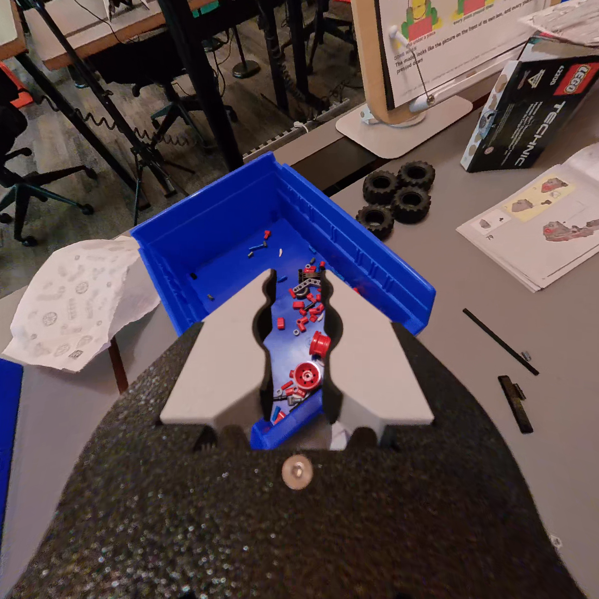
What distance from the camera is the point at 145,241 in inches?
12.72

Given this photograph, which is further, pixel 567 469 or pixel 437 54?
pixel 437 54

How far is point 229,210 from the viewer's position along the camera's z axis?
360 millimetres

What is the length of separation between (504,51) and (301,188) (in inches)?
14.19

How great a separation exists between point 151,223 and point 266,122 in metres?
1.919

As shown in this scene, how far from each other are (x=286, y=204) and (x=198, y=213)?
5.05 inches

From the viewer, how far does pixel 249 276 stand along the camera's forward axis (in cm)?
37.7

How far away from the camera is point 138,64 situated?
116.2 centimetres

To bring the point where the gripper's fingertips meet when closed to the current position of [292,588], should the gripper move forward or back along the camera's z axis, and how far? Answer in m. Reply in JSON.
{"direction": "back", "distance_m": 0.115}

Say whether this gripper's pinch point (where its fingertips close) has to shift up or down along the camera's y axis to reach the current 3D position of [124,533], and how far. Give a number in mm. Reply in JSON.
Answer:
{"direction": "down", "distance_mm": 54}

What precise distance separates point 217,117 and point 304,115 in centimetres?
151.1

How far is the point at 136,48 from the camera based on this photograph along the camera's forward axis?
3.604ft

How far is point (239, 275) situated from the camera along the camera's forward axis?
14.96 inches

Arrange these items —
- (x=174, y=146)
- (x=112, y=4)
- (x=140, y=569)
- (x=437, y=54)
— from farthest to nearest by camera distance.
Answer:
1. (x=174, y=146)
2. (x=112, y=4)
3. (x=437, y=54)
4. (x=140, y=569)

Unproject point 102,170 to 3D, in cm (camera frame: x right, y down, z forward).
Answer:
(-143.9, -94.3, 183.3)

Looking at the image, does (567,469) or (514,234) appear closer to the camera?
(567,469)

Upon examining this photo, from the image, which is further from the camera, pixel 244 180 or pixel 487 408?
pixel 244 180

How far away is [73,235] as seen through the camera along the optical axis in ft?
5.141

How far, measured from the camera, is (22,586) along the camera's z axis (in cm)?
4.1

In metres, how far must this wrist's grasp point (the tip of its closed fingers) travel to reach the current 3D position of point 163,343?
0.283

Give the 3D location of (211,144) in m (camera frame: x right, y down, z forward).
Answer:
(-0.623, -1.093, 1.770)

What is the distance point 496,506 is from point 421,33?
1.527ft

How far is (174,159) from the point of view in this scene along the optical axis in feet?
5.769

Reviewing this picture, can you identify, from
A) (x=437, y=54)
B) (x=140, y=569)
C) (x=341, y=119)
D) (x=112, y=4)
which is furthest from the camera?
(x=112, y=4)

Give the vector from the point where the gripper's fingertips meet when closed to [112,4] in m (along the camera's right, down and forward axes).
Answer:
(-0.745, -1.162, 0.848)

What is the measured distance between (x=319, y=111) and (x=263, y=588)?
7.297 feet

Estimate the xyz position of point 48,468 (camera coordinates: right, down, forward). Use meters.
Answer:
(-0.295, 0.199, 0.296)
